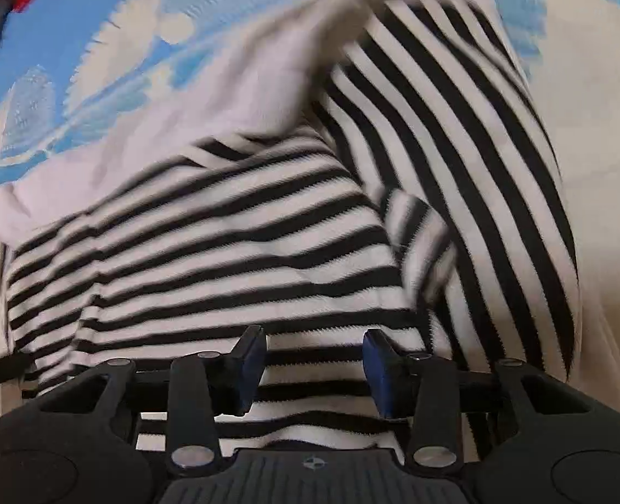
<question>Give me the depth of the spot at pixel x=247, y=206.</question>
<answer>Around 19.6 centimeters.</answer>
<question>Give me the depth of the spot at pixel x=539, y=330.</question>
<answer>Around 14.3 centimeters.</answer>
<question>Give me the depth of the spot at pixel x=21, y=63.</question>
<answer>Around 46.2 centimeters.</answer>
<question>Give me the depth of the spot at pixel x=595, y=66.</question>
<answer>Around 16.3 centimeters.</answer>
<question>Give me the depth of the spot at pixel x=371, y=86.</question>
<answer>Around 18.8 centimeters.</answer>
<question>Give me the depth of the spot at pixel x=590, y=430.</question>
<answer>Around 5.6 centimeters.</answer>
